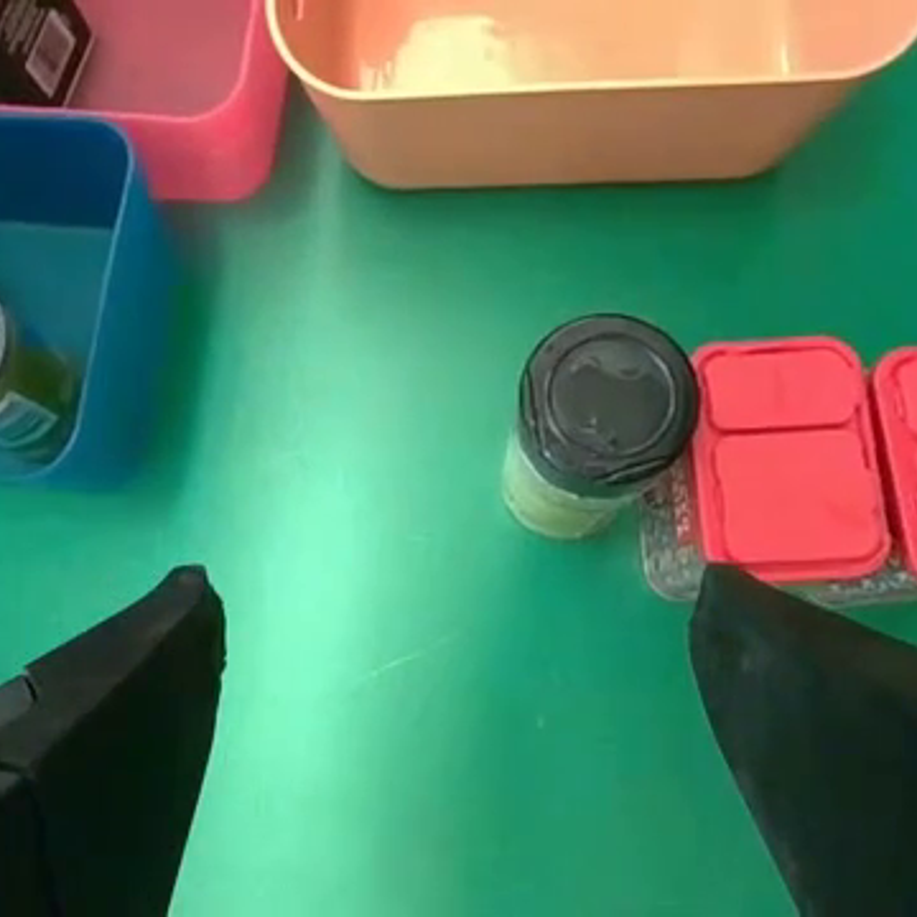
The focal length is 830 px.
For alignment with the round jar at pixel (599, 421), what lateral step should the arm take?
44 mm to the right
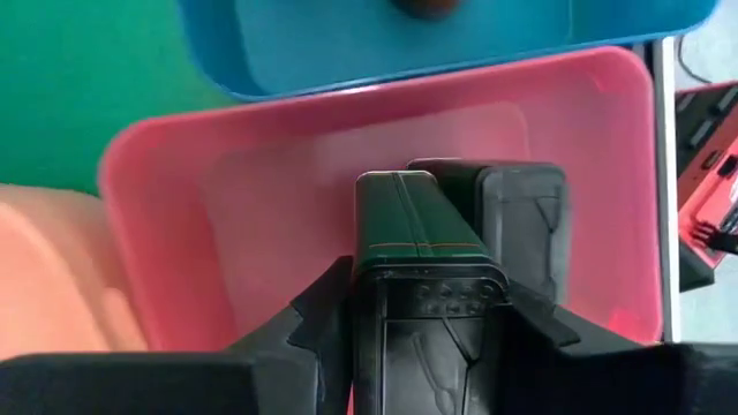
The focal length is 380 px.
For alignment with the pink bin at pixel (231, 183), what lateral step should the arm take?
77 mm to the left
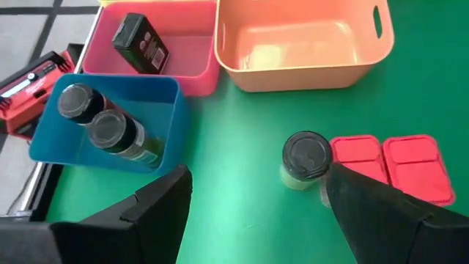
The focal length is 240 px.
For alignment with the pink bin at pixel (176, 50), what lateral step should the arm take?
115 mm to the left
